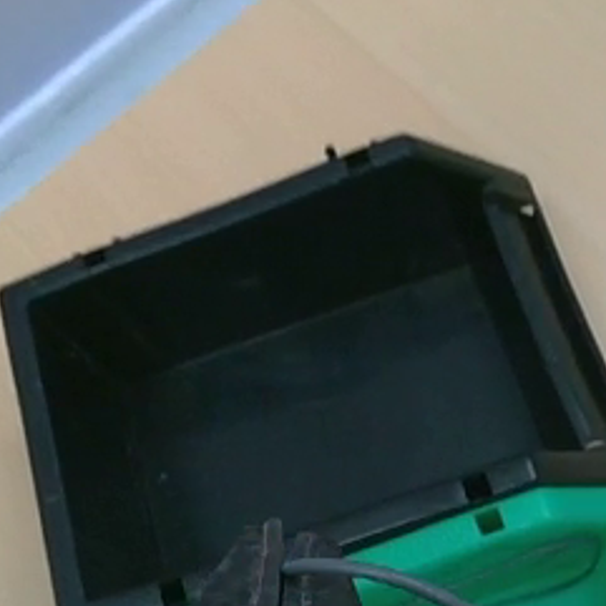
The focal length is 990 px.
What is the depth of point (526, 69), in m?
0.39
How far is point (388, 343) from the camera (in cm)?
36.5
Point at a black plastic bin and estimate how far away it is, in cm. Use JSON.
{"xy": [348, 353], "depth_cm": 36.7}
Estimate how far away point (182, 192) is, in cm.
40.4
